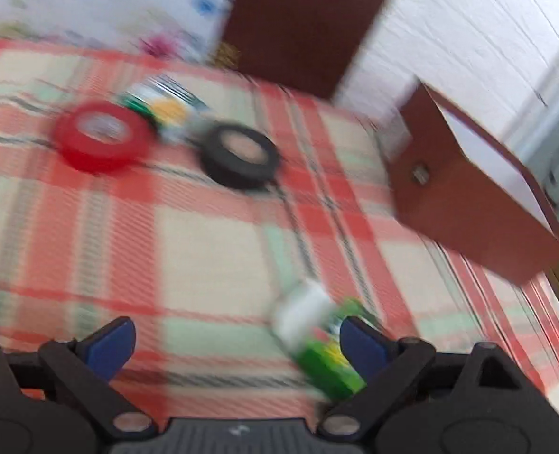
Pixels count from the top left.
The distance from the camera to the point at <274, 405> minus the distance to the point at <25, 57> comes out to -10.0 cm.
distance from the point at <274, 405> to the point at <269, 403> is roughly 0.3 cm
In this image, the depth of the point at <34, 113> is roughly 23.3 cm.
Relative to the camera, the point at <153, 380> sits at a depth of 15.6 cm.
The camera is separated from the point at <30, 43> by 30.1 cm.
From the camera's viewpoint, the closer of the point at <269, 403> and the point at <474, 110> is the point at <269, 403>.
